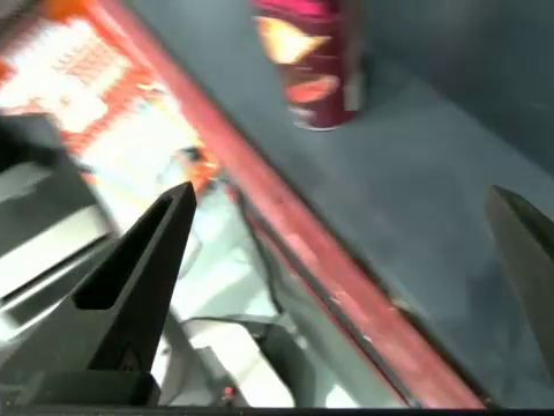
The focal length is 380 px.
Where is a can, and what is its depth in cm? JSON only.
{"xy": [308, 35], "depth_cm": 23.4}
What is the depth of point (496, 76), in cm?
32.2
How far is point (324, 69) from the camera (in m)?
0.26
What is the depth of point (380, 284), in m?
0.27
